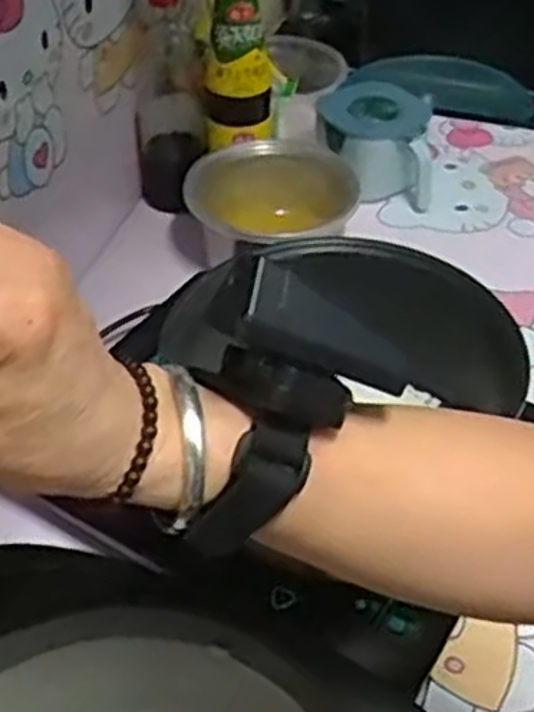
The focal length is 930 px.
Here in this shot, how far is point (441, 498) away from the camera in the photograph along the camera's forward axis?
34.1 centimetres

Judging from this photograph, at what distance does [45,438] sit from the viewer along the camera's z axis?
28.0 cm

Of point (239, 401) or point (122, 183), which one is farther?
point (122, 183)

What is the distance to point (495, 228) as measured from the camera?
0.959m

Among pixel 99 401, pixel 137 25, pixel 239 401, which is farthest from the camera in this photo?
pixel 137 25

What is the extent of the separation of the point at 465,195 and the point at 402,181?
0.082 meters

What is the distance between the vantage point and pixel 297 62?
3.776ft

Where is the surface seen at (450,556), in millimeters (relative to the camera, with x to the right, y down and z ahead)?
(67, 73, 344)

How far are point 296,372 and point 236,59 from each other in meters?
0.623

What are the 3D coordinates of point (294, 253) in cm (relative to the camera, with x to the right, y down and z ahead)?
(2.0, -7.5, 67.3)

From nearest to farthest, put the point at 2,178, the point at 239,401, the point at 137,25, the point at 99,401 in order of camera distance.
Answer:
the point at 99,401
the point at 239,401
the point at 2,178
the point at 137,25

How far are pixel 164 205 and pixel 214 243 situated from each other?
0.130m

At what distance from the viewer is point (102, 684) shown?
52.7 centimetres

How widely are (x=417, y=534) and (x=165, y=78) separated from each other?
2.210 ft

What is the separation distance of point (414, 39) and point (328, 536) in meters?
1.400

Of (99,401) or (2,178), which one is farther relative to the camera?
(2,178)

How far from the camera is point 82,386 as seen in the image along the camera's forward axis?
280 mm

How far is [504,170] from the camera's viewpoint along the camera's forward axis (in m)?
1.025

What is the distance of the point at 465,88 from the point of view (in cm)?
149.2

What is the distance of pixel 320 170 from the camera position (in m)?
0.888

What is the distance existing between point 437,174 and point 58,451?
0.776m

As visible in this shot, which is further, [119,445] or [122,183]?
[122,183]

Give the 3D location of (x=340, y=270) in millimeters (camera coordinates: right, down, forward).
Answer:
(54, -63, 678)
